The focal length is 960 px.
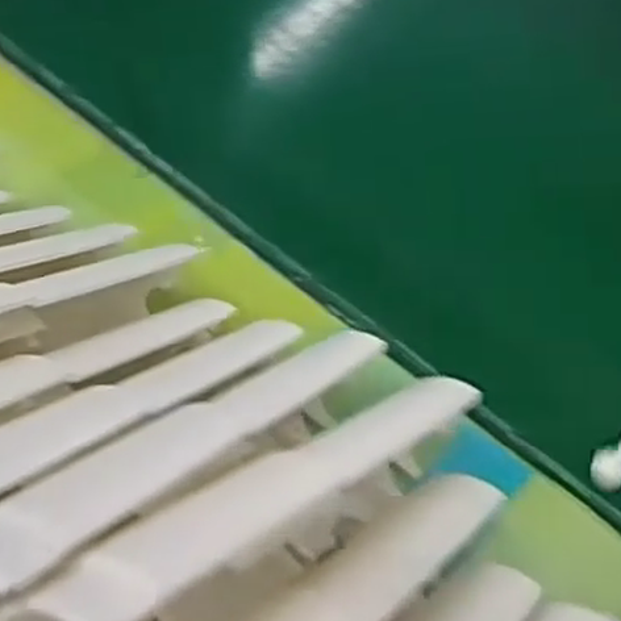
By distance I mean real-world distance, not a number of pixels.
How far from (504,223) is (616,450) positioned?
161mm

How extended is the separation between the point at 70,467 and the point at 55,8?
0.570m

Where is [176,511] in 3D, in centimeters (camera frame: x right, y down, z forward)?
(-3.7, 5.4, 26.8)

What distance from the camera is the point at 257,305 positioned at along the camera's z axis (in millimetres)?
438

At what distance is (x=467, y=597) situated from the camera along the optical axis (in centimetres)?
33.0

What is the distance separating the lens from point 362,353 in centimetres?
37.8

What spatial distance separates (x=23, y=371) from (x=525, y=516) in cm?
20.8

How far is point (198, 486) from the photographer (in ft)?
0.929

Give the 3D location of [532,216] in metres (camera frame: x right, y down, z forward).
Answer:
(0.124, -0.053, 0.536)

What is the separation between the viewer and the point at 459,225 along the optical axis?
1.748ft

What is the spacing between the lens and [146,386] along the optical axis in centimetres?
32.8

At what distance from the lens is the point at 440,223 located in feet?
1.746

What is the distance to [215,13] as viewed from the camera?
882mm

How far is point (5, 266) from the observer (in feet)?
1.201

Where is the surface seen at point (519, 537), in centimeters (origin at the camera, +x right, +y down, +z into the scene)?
(8.2, 8.8, 39.4)
